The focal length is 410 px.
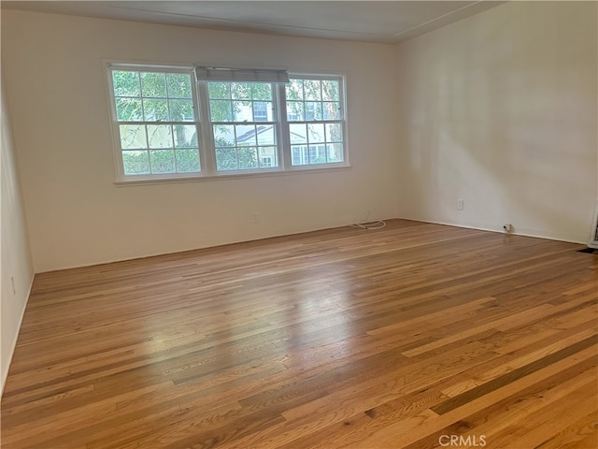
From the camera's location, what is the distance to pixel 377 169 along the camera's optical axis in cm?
624

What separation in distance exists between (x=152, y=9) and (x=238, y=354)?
3590 mm

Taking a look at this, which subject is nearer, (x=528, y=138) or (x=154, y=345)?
(x=154, y=345)

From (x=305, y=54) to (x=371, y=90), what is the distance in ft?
3.81

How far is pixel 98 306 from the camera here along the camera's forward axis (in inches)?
125

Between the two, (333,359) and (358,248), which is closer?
(333,359)

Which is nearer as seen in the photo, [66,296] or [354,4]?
[66,296]

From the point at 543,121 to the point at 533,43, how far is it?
828mm

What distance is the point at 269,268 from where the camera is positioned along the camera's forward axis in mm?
3979

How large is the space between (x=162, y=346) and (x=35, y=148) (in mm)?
2976

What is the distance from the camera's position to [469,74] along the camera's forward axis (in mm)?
5129

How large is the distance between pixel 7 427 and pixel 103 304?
156 cm

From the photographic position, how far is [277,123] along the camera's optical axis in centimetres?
542

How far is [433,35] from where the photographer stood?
18.0 ft

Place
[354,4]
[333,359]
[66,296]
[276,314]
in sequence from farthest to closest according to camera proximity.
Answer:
[354,4] → [66,296] → [276,314] → [333,359]

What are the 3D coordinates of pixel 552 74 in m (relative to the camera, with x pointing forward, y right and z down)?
(4.27, 2.61, -1.55)

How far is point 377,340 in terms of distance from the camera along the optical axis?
2311 millimetres

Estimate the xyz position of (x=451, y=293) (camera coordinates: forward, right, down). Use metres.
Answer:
(3.01, 1.11, 0.50)

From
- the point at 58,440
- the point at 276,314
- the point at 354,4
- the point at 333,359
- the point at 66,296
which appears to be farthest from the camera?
the point at 354,4

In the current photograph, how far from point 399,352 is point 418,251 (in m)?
2.33

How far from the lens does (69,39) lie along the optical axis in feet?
13.9

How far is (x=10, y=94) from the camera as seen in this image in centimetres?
402

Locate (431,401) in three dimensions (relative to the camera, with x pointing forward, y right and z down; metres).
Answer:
(1.72, 0.55, 0.73)
